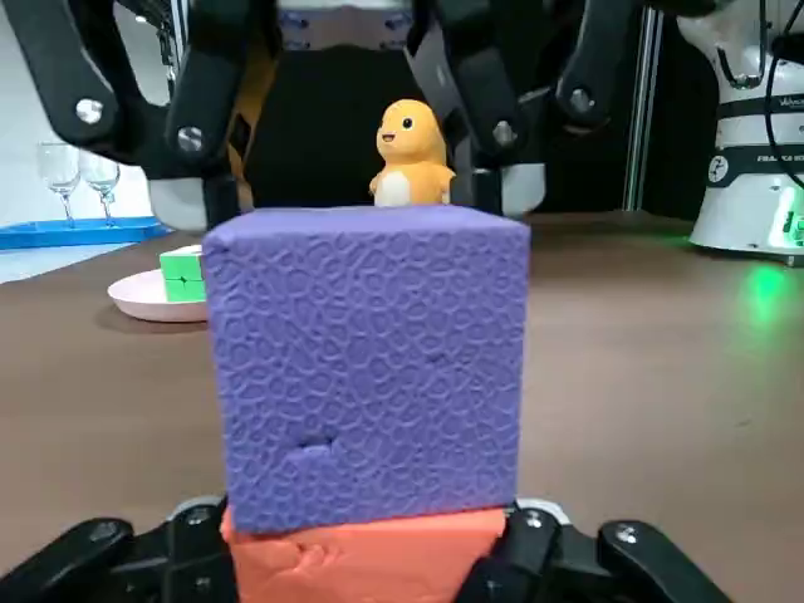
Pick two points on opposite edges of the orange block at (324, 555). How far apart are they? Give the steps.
Real span: about 4.8 cm
Endpoints: (232, 555), (480, 556)
Apparent span = sqrt((480 - 232)^2 + (556 - 555)^2) = 248 px
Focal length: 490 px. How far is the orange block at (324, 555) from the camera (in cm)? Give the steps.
Distance = focal length * real span / apparent span = 490 * 4.8 / 248 = 9.5 cm
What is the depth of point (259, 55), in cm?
11.8
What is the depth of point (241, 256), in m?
0.08
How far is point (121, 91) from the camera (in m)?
0.11
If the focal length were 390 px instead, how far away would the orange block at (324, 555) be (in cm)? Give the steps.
Distance = focal length * real span / apparent span = 390 * 4.8 / 248 = 7.5 cm
